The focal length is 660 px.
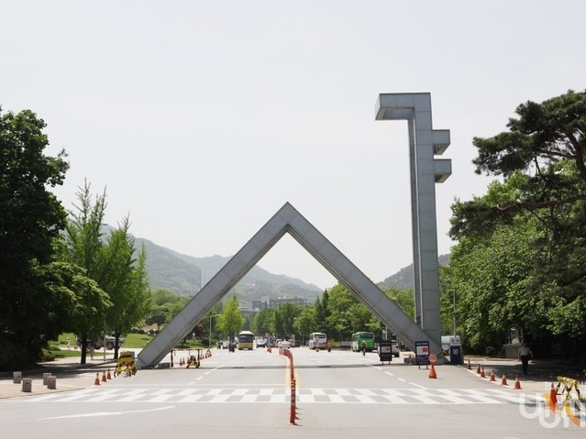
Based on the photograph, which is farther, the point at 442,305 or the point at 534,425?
the point at 442,305

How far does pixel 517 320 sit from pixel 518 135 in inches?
684

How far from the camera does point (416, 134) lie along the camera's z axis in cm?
4562

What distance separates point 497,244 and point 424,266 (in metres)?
4.92

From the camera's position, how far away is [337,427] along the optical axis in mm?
13996

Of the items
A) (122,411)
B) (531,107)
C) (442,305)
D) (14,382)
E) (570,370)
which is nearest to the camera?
(122,411)

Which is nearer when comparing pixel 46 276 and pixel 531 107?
pixel 531 107

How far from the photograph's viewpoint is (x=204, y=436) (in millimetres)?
12486

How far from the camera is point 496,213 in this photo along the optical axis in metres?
23.6

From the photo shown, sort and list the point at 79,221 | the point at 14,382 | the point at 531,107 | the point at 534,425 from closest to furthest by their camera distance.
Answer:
the point at 534,425
the point at 531,107
the point at 14,382
the point at 79,221

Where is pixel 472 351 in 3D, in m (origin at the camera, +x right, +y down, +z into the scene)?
(18.89, 13.88, 69.13)

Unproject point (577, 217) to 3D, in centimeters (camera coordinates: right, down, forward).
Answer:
(1056, -7, 2444)

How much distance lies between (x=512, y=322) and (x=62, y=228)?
28789 millimetres

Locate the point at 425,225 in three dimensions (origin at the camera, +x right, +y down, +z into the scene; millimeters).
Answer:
(9000, 435, 44500)

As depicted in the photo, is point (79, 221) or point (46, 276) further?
point (79, 221)

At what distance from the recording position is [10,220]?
37569mm

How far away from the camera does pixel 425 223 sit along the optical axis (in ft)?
146

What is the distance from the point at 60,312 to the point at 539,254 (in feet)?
92.1

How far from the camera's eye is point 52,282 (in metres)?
40.4

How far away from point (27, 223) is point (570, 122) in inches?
1205

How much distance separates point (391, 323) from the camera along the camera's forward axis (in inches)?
1693

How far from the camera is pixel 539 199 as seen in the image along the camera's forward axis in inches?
975

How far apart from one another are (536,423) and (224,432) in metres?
7.10
